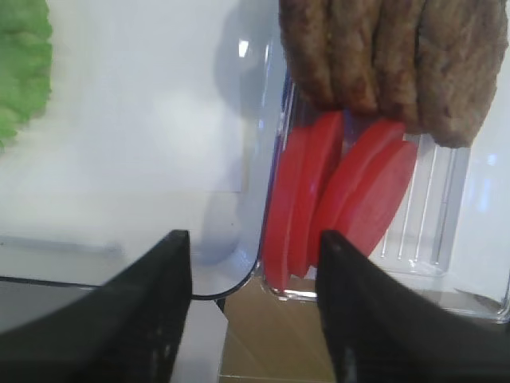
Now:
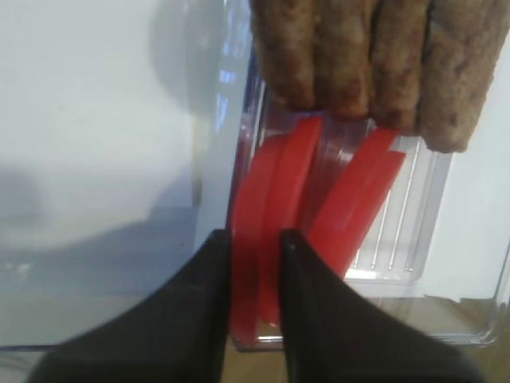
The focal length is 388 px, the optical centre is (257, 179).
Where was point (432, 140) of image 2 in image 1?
[435, 132]
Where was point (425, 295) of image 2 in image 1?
[455, 289]
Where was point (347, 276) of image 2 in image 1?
[375, 262]
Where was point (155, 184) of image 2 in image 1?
[214, 173]
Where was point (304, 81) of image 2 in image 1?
[321, 79]
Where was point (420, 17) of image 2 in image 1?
[408, 32]
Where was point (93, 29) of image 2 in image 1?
[175, 58]
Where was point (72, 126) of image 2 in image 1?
[156, 127]
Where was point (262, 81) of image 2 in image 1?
[292, 84]
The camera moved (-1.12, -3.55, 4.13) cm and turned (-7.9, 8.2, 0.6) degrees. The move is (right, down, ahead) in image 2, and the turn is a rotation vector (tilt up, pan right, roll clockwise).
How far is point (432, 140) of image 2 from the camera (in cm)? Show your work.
In image 1: (435, 132)
Lens distortion: small
Corrected for the turn = (435, 132) rotated by (7.9, -8.2, -0.6) degrees = (374, 79)
Shift in y = 79 − 140 = -61 px
Pixels from centre = 79 − 179 = -100 px
Depth = (focal length × move down − pixels from centre × move ahead) ÷ shift = (388 × (-3.55) − (-100) × 4.13) ÷ (-61) = (-1377.4 − (-413)) ÷ (-61) = -964.4 ÷ (-61) = 15.8 cm
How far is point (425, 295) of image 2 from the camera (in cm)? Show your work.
In image 1: (455, 289)
Lens distortion: small
Corrected for the turn = (455, 289) rotated by (7.9, -8.2, -0.6) degrees = (386, 227)
Shift in y = 227 − 295 = -68 px
Pixels from centre = 227 − 179 = 48 px
Depth = (focal length × move down − pixels from centre × move ahead) ÷ shift = (388 × (-3.55) − 48 × 4.13) ÷ (-68) = (-1377.4 − 198.24) ÷ (-68) = -1575.64 ÷ (-68) = 23.2 cm
